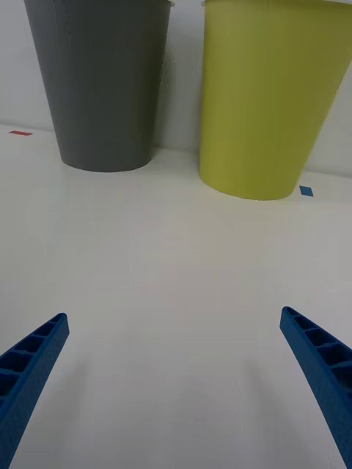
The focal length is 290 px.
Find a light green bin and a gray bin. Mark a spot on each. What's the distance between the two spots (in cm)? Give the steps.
Light green bin: at (271, 95), depth ≈ 33.3 cm
Gray bin: at (103, 80), depth ≈ 37.5 cm
Difference in the image plane ≈ 21.0 cm
Depth difference = 37.5 - 33.3 = 4.2 cm
Total distance = sqrt(difference in the image plane^2 + depth difference^2) = sqrt(21.0^2 + 4.2^2) = 21.4 cm
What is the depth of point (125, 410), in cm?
16.6
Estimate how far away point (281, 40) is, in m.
0.30
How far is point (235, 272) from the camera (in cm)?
27.7
